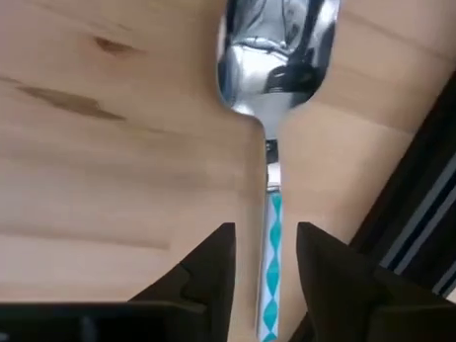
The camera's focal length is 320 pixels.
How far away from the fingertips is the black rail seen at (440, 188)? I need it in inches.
3.6
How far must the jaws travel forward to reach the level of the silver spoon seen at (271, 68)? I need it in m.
0.020
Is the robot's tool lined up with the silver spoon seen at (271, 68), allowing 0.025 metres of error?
no
